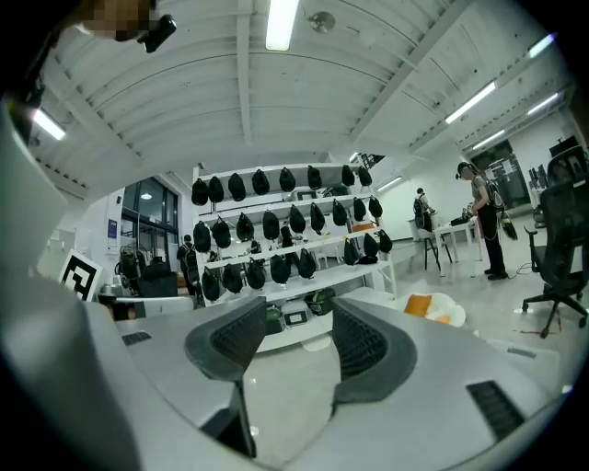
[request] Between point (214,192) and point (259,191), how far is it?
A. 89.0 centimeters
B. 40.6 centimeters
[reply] B
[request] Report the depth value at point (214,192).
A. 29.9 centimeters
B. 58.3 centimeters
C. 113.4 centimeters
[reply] C
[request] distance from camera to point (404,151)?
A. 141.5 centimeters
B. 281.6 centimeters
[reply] B
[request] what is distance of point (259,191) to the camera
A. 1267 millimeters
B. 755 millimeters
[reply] A
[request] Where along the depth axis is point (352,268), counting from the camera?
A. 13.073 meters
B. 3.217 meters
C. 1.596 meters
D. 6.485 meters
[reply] C
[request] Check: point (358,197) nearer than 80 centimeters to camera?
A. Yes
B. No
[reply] B
